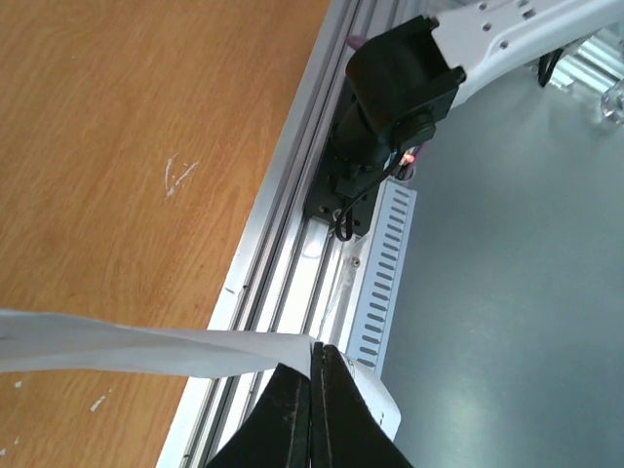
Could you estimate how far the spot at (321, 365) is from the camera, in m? 0.082 meters.
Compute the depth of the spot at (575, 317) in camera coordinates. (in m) It's 0.466 meters away.
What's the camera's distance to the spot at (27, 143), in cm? 31.6 centimeters or so.
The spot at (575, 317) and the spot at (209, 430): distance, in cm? It's about 44.3 centimeters.
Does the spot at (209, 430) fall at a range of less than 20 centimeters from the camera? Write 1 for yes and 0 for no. 0
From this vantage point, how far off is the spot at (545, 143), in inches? Around 21.1 inches.
